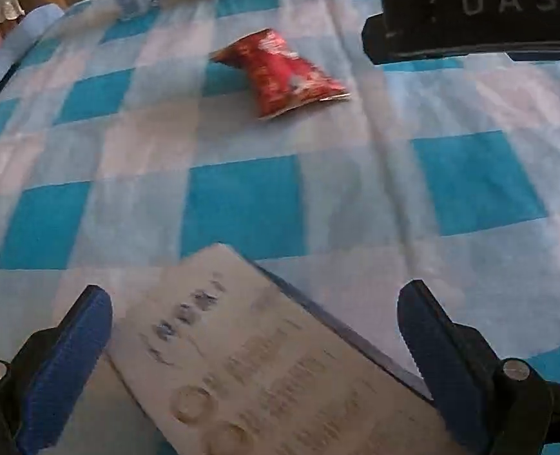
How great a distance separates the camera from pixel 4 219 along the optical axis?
0.621 feet

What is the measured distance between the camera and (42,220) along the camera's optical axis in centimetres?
18.5

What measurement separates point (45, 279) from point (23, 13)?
130.3 cm

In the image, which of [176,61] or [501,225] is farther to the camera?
[176,61]

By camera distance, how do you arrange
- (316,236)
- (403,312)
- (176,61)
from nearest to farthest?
(403,312) < (316,236) < (176,61)

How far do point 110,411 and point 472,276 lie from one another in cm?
14.5

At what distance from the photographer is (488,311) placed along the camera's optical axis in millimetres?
131

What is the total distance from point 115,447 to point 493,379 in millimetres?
123

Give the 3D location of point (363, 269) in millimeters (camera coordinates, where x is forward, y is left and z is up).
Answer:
(149, -32, -16)

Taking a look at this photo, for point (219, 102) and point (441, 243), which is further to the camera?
point (219, 102)

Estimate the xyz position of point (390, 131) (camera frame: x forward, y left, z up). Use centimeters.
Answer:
(18.8, -5.6, 4.7)

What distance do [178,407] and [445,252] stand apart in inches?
4.48

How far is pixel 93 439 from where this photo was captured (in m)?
0.121

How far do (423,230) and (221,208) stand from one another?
88 mm

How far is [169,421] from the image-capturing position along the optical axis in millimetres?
118

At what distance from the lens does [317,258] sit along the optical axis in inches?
6.09

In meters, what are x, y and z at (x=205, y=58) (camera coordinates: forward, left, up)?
(0.251, 0.050, 0.116)

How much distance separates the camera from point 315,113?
0.664 feet

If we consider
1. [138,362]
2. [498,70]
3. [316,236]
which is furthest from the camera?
[498,70]

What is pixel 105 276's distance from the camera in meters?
0.161

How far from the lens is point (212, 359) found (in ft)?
0.416

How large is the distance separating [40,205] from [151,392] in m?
0.131

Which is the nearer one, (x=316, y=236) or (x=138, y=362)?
(x=138, y=362)
